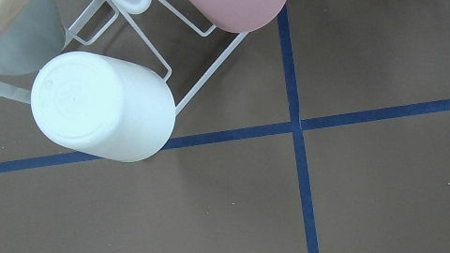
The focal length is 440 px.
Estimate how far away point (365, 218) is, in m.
0.393
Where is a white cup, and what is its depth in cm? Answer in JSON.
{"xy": [100, 105], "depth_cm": 25.1}
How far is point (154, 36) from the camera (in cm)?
41.5
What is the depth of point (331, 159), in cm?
39.6
